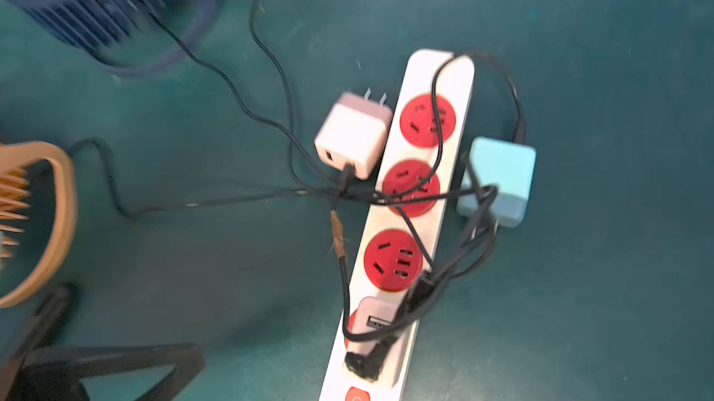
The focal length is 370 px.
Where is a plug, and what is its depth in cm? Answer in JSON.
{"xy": [352, 135], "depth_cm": 26.9}
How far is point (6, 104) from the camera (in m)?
0.381
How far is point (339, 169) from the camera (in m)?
0.286
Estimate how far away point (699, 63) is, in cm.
25.6
